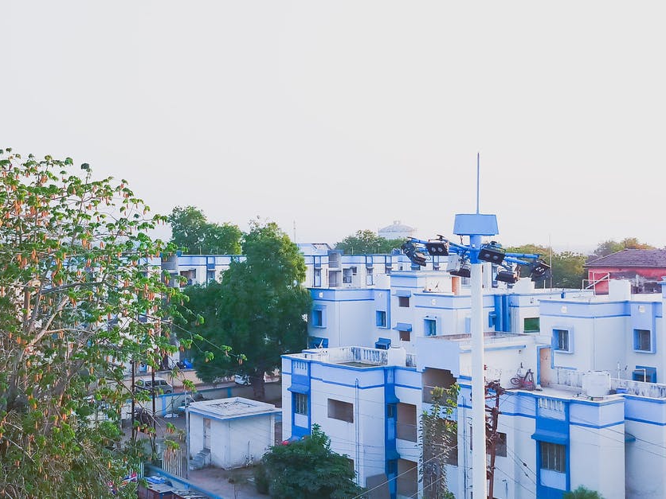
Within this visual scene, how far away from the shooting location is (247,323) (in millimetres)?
33818

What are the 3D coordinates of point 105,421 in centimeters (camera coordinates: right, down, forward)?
(-333, 252, 1198)

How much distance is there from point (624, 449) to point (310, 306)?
19.2 metres

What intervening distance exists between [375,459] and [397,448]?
26.7 inches

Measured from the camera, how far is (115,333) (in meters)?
10.8

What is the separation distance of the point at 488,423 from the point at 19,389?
11.2 meters

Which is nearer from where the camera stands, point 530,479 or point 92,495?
point 92,495

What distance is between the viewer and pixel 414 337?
34.5m

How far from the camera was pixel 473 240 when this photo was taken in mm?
11751

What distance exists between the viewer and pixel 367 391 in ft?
72.4

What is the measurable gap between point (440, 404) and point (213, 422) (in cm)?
941

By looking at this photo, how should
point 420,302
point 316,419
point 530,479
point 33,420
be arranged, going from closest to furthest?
point 33,420
point 530,479
point 316,419
point 420,302

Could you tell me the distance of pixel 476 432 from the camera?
1163cm

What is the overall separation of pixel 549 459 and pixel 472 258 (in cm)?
894

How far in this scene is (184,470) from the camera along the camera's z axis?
26.1 m

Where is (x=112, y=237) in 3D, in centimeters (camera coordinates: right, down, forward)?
(-320, -17, 1188)

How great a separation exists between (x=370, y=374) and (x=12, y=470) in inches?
501

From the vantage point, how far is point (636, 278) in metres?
47.8

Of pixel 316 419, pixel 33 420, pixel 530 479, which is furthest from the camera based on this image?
pixel 316 419

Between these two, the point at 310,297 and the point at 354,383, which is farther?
the point at 310,297

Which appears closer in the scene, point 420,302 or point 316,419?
point 316,419

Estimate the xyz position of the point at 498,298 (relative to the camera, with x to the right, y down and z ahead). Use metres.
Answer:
(6.84, 2.01, 34.54)

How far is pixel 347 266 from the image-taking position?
5913cm
